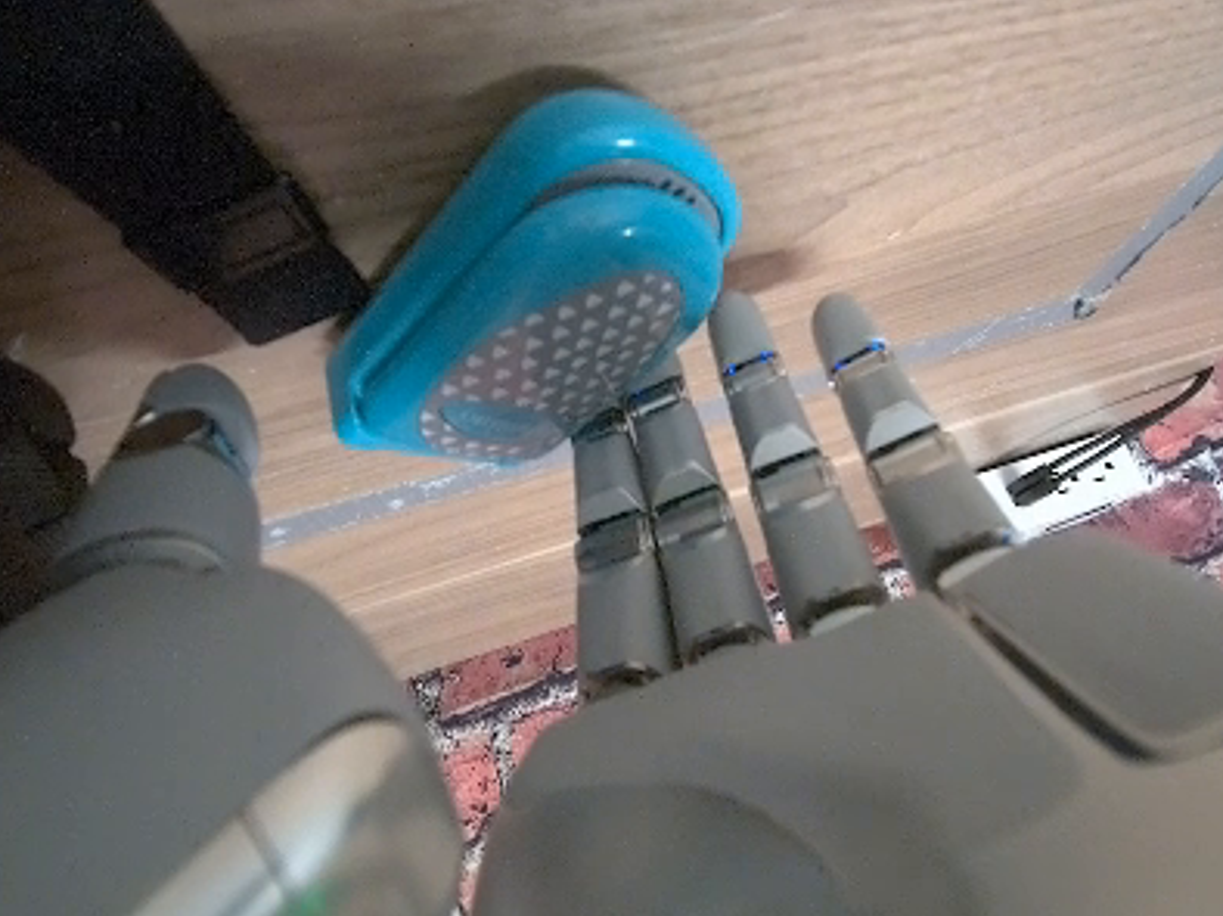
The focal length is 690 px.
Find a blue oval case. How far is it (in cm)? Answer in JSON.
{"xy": [541, 281], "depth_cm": 11.5}
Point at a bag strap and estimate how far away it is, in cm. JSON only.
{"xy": [122, 125], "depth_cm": 10.0}
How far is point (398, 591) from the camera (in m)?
0.314
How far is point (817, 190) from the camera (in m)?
0.164
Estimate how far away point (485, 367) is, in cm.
12.9
